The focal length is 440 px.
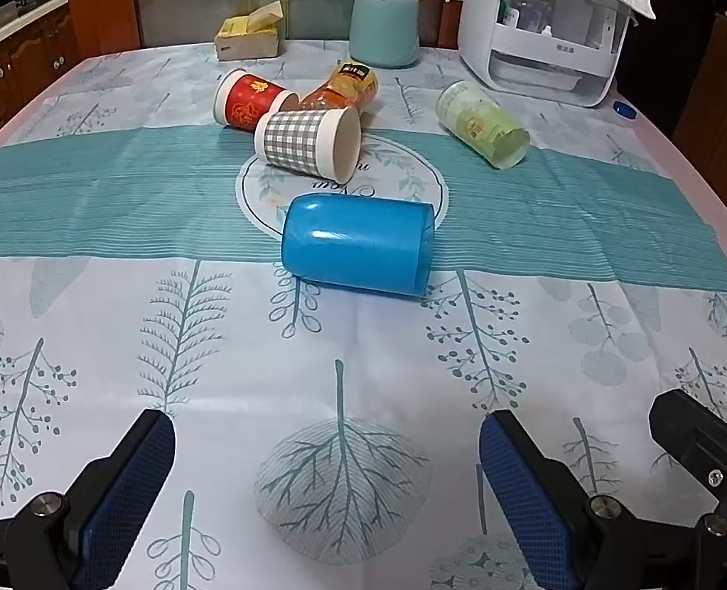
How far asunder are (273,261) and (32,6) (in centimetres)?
203.4

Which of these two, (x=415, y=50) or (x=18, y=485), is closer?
(x=18, y=485)

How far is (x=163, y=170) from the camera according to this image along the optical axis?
1.324 ft

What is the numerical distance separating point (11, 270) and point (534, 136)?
24.51 inches

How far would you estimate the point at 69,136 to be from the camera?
448 mm

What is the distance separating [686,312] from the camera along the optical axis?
350 mm

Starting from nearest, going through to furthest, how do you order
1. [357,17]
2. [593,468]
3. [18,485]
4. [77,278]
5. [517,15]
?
[18,485]
[593,468]
[77,278]
[517,15]
[357,17]

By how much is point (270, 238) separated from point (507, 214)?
0.224 metres

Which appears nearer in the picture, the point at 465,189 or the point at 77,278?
the point at 77,278

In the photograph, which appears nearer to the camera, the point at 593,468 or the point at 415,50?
the point at 593,468

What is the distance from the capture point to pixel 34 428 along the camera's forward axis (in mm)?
218

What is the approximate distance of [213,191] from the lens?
38.5 cm

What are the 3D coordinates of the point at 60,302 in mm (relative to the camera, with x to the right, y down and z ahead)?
(-236, 5, 285)

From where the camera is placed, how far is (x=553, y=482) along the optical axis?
0.269 feet

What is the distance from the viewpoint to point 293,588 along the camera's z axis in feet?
0.616

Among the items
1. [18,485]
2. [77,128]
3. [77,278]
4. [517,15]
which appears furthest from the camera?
[517,15]

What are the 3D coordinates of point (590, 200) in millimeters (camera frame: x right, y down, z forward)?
(260, -107, 444)

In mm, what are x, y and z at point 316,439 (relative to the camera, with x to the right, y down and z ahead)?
(-26, 84, 245)

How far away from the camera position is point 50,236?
1.082 ft

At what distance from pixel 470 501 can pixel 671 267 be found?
13.83 inches

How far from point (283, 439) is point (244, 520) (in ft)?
0.177

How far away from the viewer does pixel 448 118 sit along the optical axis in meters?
0.471

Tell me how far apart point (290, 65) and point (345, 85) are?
24.3 cm
